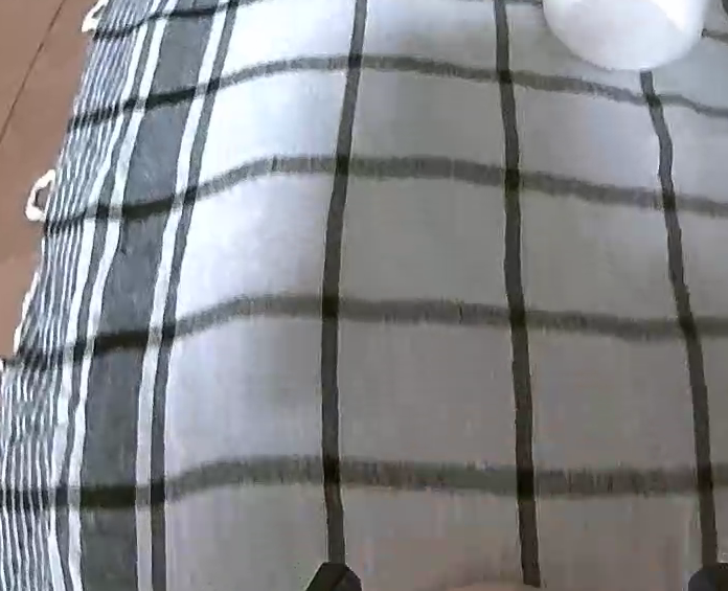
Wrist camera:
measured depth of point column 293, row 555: 7.3 inches.
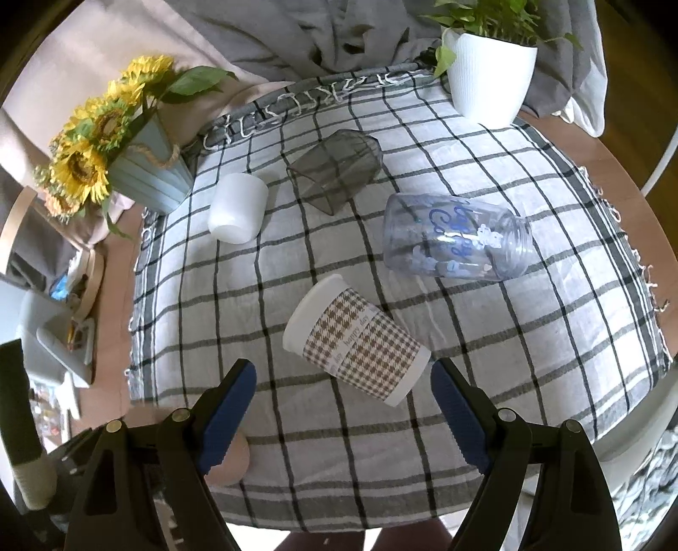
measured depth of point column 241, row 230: 10.4 inches.
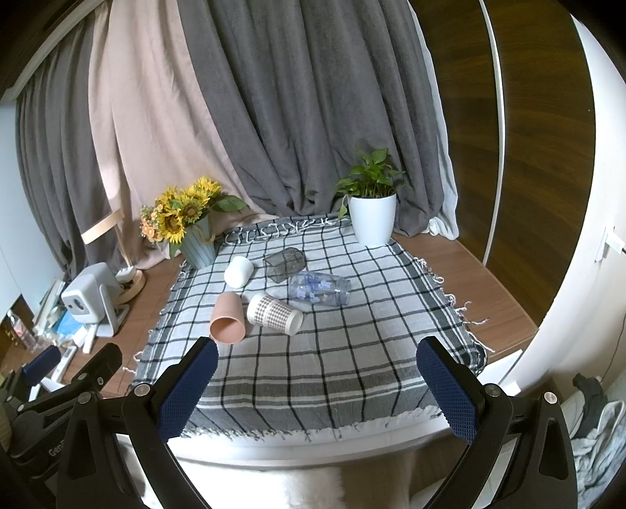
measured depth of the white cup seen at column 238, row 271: 23.2 inches.
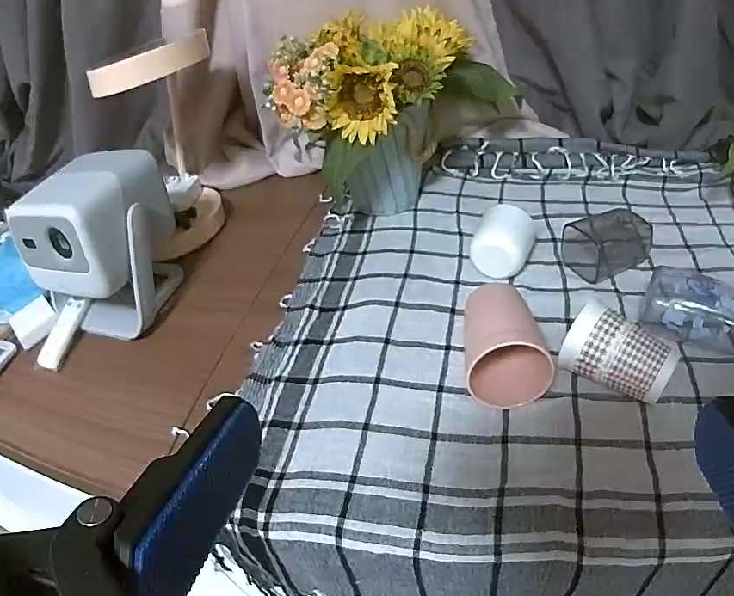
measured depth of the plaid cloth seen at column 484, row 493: 15.0 inches.
